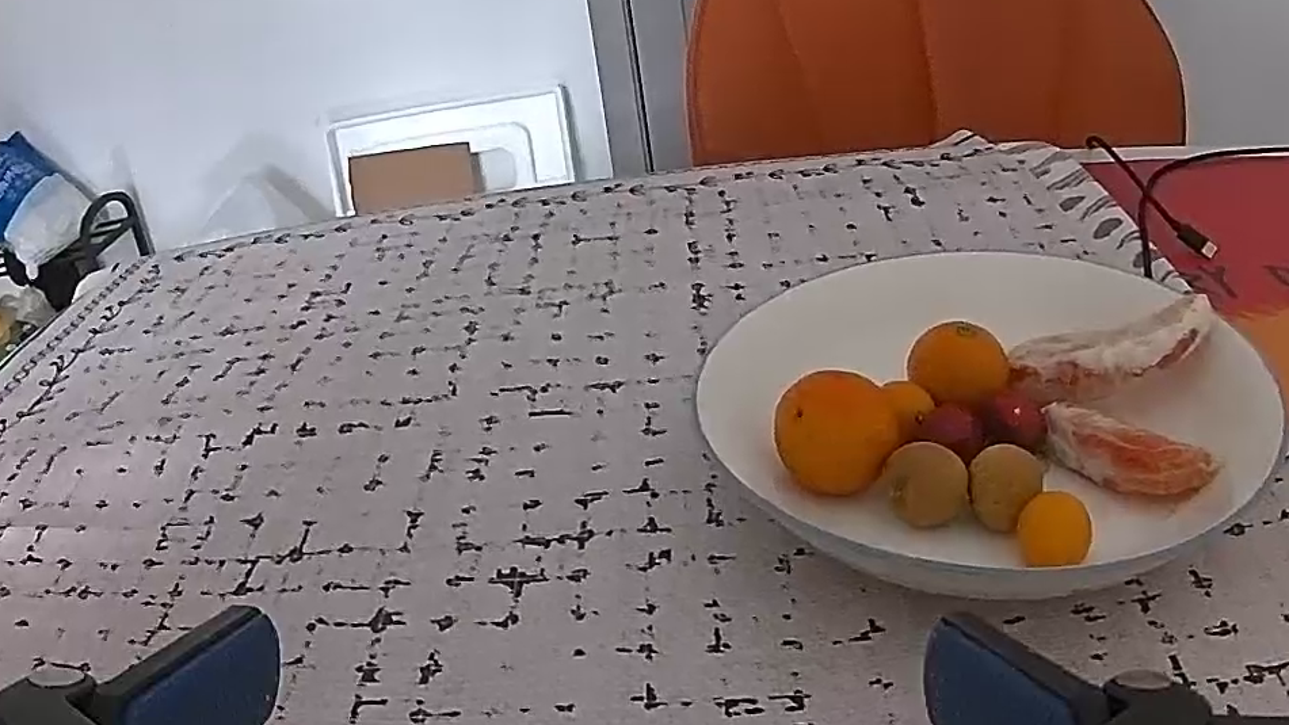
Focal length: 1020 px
Looking at this photo, what's the depth of the white plate? Roughly is fine. Spell it out. Thirty-nine centimetres.
Is the breadth of the small orange at column 835, row 426 smaller than 6.5 centimetres? Yes.
Distance of the small orange at column 835, row 426 from the lens? Roughly is fine. Spell it out. Thirty-one centimetres.
In the actual world, the small orange at column 835, row 426 is how far from the white plate at column 865, row 316? Roughly is fine. Spell it out. Nine centimetres.
